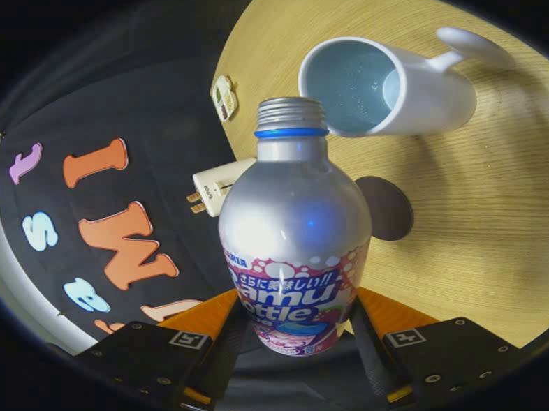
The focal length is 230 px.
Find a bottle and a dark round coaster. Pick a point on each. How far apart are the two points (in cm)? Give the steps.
Bottle: pixel (295, 220), depth ≈ 7.9 cm
Dark round coaster: pixel (385, 199), depth ≈ 21.0 cm
Offset across the image ≈ 9.3 cm
Depth offset = 21.0 − 7.9 = 13.1 cm
Total distance = √(offset across the image² + depth offset²) = √(9.3² + 13.1²) = 16.1 cm
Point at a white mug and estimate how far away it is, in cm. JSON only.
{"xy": [392, 92], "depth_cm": 14.1}
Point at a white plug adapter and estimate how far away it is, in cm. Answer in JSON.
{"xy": [215, 179], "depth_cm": 37.2}
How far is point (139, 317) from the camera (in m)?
0.565
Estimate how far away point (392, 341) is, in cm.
6.7
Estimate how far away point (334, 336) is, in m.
0.117
